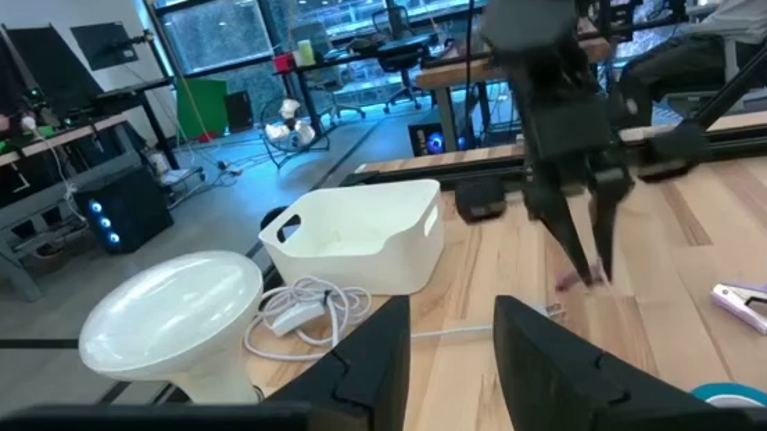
- Viewed in portrait after an anticlockwise quarter-turn, does the white lamp lie toward the top or bottom?
Options: top | bottom
- bottom
- If I push the white lamp from its left side, will it move away from the centre or toward the centre of the photo?
Options: toward the centre | away from the centre
- toward the centre
